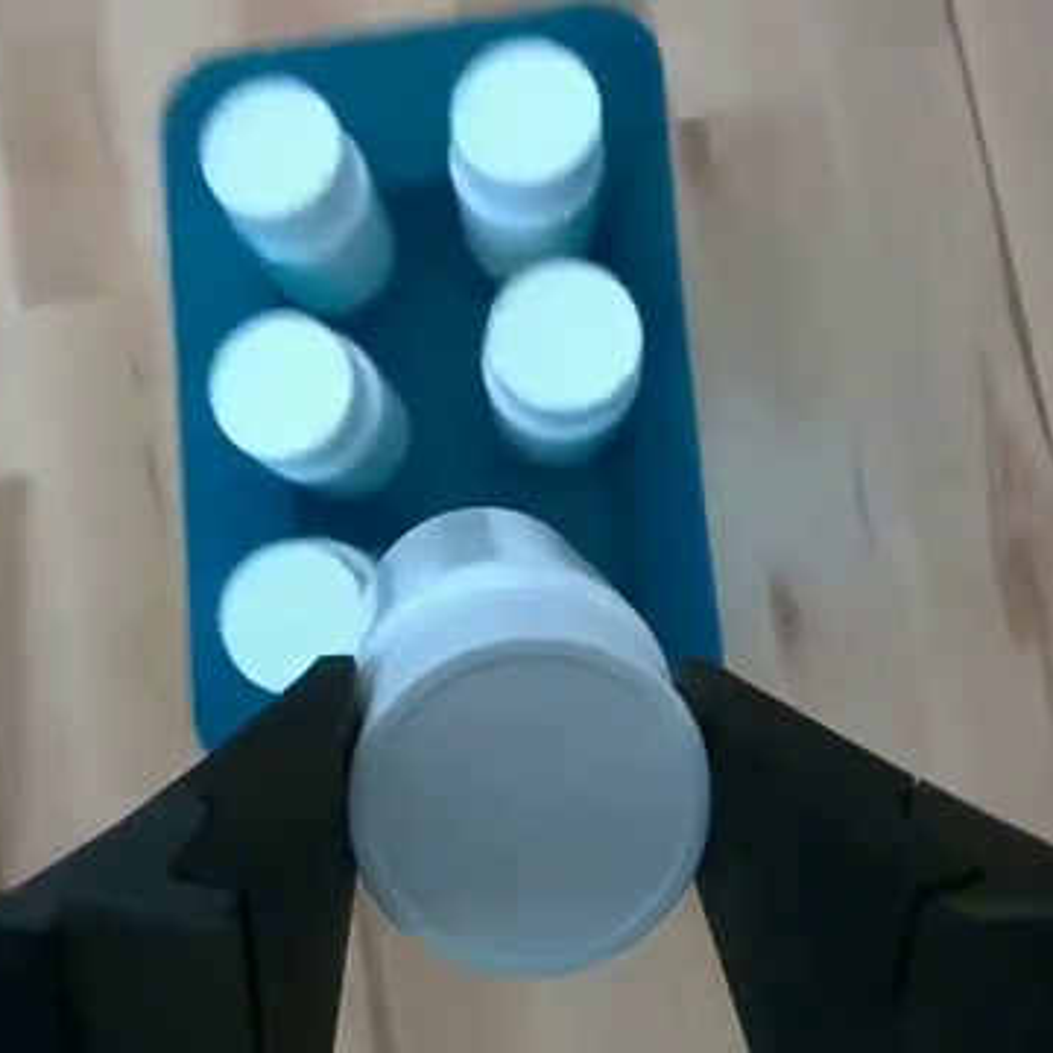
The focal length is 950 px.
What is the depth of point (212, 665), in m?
0.234
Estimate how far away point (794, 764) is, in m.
0.077
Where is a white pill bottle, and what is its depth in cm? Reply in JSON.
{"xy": [530, 764], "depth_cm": 9.1}
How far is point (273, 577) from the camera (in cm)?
22.6
